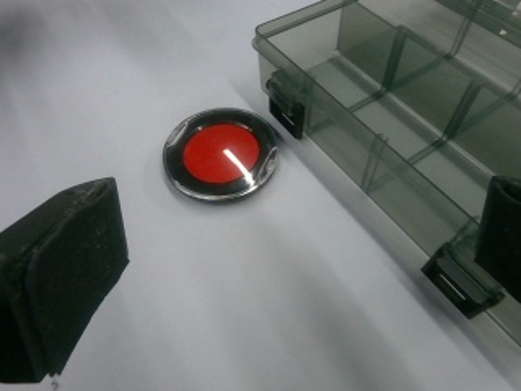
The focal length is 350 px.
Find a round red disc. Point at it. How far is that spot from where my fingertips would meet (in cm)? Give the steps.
Where the fingertips would meet: at (302, 222), depth ≈ 11.2 cm
Round red disc: at (220, 150), depth ≈ 18.7 cm
Forward = object depth - fingertip depth = 18.7 - 11.2 = 7.5 cm
Right of the fingertips ≈ -3.7 cm
Down from the fingertips ≈ -3.2 cm
Total distance = sqrt(forward^2 + right^2 + down^2) = sqrt(7.5^2 + (-3.7)^2 + (-3.2)^2) = 9.0 cm
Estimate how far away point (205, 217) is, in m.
0.17
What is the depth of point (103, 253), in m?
0.07
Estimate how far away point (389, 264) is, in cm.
15.8
